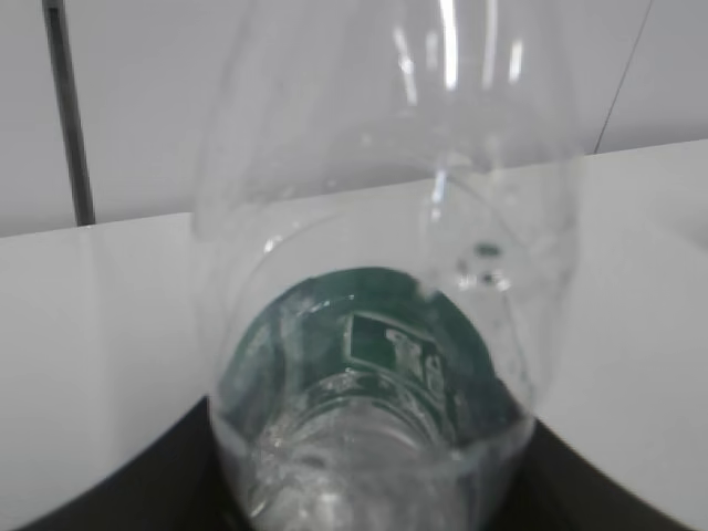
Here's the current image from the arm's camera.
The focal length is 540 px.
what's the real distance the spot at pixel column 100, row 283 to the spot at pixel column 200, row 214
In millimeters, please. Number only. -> 75
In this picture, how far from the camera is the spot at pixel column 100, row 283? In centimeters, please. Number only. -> 23.7
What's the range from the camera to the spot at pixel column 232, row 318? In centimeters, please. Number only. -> 22.8
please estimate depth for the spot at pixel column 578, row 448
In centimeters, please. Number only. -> 19.0
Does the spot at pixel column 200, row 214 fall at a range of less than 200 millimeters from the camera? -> No
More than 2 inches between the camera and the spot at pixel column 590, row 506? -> Yes
